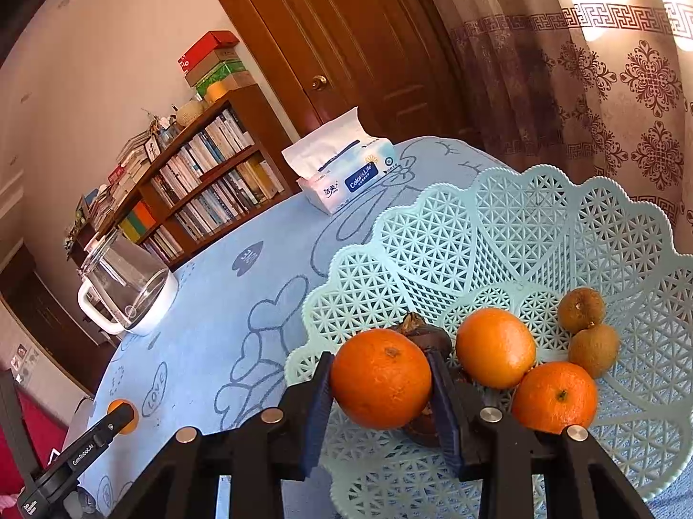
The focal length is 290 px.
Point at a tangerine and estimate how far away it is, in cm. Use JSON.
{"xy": [380, 380], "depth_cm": 9.4}
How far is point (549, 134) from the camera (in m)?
0.683
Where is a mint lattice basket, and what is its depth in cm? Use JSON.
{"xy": [515, 240], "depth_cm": 18.5}
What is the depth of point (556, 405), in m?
0.093
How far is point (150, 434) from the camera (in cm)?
23.0
